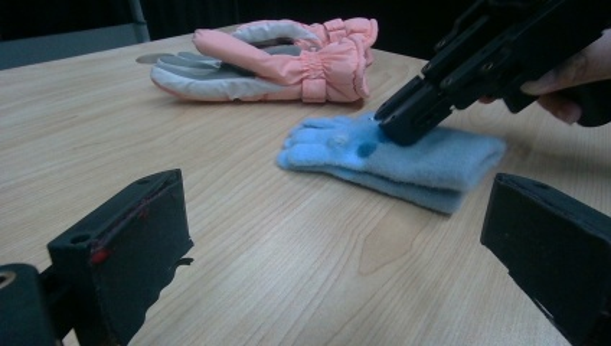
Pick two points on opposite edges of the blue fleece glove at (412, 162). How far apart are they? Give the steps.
Actual span ≈ 13.1 cm
Edges: (289, 137), (480, 177)
Apparent span = √((480 - 289)² + (177 - 137)²) = 195 px
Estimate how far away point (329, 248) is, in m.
0.164
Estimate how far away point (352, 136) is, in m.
0.214
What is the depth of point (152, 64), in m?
0.404
